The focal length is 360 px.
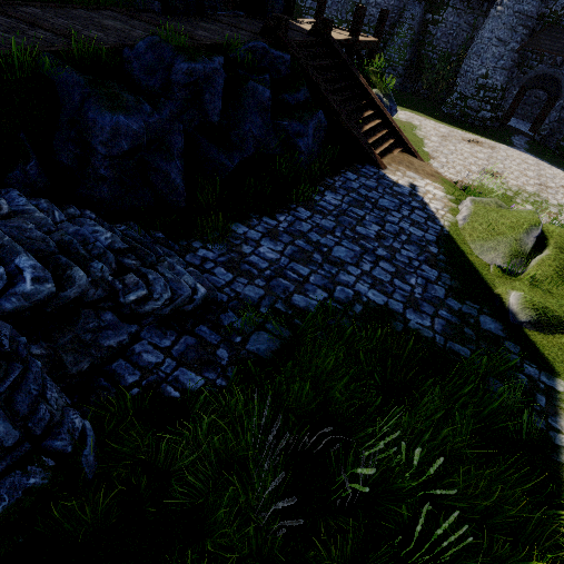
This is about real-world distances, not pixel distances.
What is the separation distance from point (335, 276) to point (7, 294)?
14.7ft

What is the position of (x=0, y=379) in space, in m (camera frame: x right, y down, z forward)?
(-1.84, 0.65, 2.31)

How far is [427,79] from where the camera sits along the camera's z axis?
32.0 m

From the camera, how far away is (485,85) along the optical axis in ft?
88.5

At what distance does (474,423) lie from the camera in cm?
421

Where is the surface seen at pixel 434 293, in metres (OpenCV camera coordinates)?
(2.69, 0.23, 6.25)

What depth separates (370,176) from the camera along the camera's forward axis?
9793 mm

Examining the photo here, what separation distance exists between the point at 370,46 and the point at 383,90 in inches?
141

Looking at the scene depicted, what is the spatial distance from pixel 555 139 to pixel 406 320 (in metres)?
30.2

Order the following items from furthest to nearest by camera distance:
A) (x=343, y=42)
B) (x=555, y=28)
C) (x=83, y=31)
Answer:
(x=555, y=28) > (x=343, y=42) > (x=83, y=31)

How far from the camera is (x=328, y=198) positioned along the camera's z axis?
8.26 meters

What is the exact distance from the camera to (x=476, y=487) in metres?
3.62

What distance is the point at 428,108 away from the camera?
1145 inches

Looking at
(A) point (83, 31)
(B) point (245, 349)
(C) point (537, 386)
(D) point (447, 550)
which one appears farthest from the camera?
(A) point (83, 31)

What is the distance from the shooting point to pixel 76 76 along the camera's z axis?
533 centimetres

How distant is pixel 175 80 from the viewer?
590 cm

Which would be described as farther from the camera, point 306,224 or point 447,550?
point 306,224

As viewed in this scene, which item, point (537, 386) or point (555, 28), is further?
point (555, 28)

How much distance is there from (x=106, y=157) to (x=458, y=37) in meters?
34.5

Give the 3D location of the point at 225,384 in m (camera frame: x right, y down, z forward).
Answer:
(-0.66, 1.21, 4.05)

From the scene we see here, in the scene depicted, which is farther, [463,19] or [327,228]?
[463,19]

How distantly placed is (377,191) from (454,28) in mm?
29435

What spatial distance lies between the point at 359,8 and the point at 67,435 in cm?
1663
